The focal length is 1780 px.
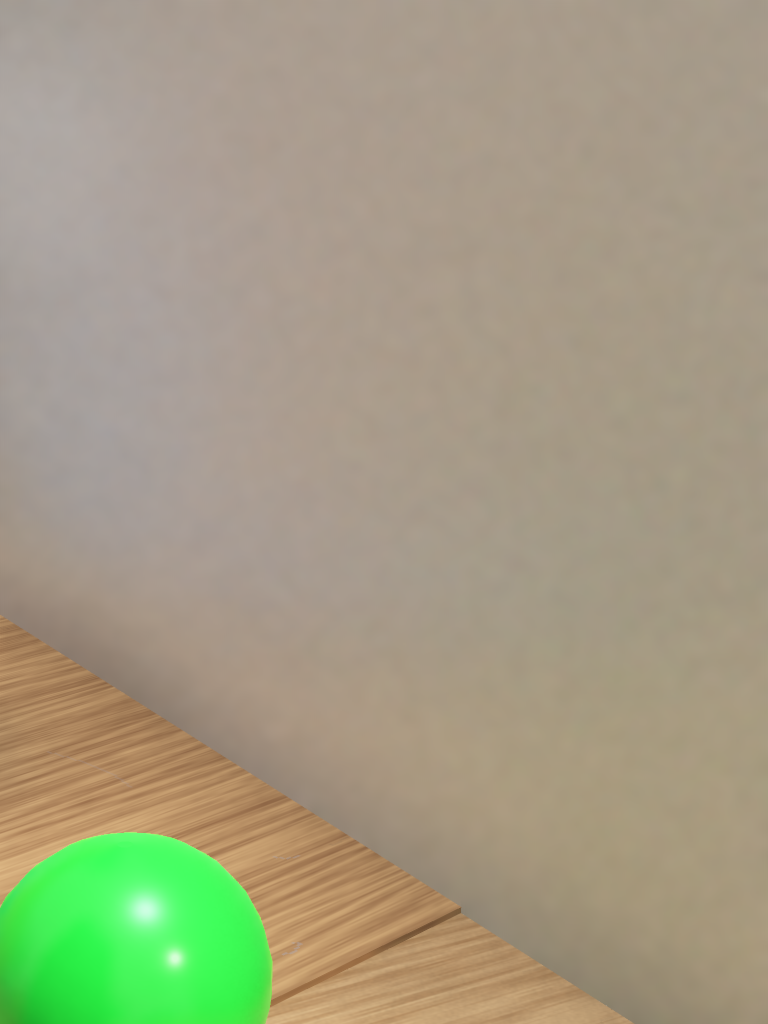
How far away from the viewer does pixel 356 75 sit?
1.017 feet

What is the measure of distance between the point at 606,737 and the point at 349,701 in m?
0.07

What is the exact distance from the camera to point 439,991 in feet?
0.93

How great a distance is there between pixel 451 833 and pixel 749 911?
0.07m

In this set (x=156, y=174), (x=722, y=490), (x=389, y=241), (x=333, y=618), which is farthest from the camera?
(x=156, y=174)

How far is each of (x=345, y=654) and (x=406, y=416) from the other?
5.1 cm

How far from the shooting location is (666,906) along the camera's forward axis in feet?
0.88

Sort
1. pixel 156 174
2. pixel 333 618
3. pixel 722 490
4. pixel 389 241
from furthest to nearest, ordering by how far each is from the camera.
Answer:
pixel 156 174 > pixel 333 618 > pixel 389 241 > pixel 722 490

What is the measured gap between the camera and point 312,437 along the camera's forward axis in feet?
1.10

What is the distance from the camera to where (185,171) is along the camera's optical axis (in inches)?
14.35

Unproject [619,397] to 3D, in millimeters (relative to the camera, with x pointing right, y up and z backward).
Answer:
(35, 17, -263)

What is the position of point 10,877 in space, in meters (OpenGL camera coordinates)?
(-0.067, -0.066, -0.319)

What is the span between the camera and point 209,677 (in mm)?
381

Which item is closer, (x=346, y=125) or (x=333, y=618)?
(x=346, y=125)

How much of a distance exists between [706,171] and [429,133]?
6.5 cm

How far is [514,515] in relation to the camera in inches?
11.29

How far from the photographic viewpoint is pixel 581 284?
26.7cm

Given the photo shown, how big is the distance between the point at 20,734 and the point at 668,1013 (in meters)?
0.17

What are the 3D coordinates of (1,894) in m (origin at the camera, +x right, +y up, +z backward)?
(-0.067, -0.067, -0.312)

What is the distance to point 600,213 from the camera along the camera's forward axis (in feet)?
0.86

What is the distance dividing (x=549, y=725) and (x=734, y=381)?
7.0 centimetres

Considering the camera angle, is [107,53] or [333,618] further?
[107,53]
